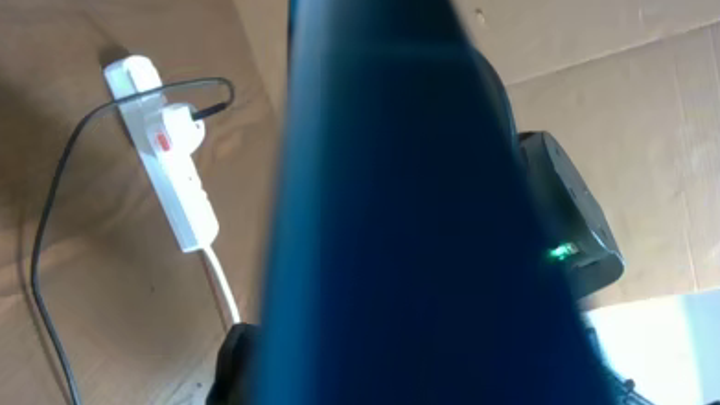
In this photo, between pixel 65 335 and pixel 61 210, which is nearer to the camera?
pixel 65 335

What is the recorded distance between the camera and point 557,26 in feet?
2.85

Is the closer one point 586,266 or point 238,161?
point 586,266

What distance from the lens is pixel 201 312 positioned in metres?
0.63

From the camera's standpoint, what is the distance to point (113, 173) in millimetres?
546

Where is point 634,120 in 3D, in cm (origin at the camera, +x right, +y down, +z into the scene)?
(39.6, -11.8, 89.0)

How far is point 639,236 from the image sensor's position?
3.094 feet

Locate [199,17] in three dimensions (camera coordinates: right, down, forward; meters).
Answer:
(-0.225, -0.259, 0.830)

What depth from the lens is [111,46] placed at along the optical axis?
1.963 ft

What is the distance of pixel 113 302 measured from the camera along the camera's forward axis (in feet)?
1.63

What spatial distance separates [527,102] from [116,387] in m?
0.69

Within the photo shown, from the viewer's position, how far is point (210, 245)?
68.6 centimetres

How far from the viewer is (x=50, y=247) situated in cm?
44.4

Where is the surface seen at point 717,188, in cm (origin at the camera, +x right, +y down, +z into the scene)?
(52.0, -2.0, 89.9)

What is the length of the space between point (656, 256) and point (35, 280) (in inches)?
34.30

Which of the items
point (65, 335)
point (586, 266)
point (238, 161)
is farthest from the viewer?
point (238, 161)

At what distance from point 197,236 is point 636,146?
650 mm

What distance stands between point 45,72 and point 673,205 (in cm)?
85.7

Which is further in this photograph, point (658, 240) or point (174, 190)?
point (658, 240)

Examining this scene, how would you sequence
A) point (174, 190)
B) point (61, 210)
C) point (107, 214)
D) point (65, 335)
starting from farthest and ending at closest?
1. point (174, 190)
2. point (107, 214)
3. point (61, 210)
4. point (65, 335)

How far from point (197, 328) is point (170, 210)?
126mm

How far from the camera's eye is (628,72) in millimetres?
869

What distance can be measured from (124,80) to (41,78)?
94 millimetres
